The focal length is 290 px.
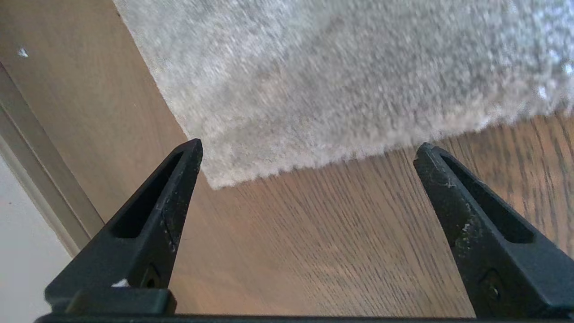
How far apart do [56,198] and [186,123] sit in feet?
1.342

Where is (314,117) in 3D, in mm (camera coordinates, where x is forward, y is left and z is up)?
(192, -17, 30)

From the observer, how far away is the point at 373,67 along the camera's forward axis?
0.513 feet

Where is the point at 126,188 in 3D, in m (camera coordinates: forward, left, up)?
(0.439, 0.250, -0.040)

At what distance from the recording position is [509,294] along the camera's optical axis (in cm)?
6.8

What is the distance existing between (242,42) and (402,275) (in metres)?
0.195

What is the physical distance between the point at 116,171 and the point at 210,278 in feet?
0.710

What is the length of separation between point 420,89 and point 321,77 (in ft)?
0.191

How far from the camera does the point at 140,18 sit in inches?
10.22

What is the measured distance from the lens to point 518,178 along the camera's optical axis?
13.5cm

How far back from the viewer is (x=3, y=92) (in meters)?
0.482

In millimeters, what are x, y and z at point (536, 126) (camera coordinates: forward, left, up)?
(125, -108, 16)

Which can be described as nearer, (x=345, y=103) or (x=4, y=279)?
(x=345, y=103)

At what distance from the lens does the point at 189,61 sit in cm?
24.4

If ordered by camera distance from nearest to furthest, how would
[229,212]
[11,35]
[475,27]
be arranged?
[475,27]
[229,212]
[11,35]

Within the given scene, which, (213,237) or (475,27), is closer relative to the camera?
(475,27)

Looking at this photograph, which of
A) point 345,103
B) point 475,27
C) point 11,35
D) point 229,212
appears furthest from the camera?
point 11,35

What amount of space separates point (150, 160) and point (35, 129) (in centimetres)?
31.5

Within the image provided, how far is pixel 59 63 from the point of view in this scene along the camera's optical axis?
0.395 meters

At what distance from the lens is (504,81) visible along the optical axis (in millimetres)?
127

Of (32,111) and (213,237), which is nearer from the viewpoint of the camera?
(213,237)

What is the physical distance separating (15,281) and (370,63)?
63.8 centimetres

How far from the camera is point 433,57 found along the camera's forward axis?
138 mm
